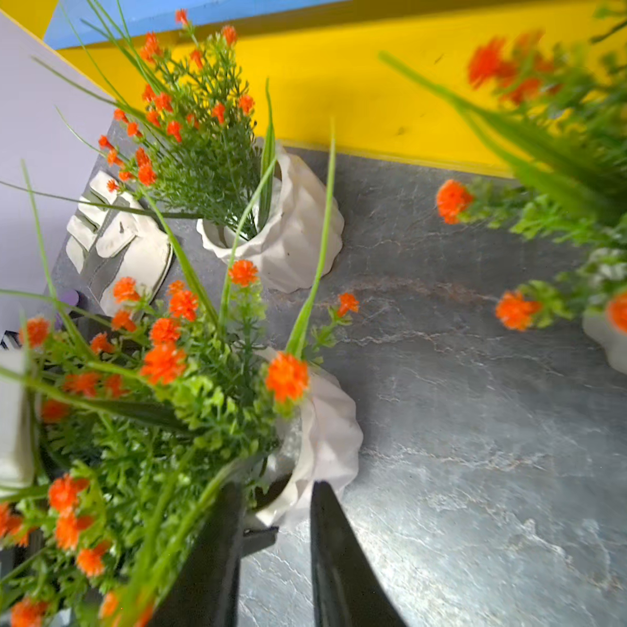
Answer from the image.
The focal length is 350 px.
does the gripper's pointing line pass within 3 cm of the white pot seen at (281,249)
True or false?
True.
How deep is the white pot seen at (281,249) relative to the fingertips, in the gripper's pointing direction? (in cm)
16.0
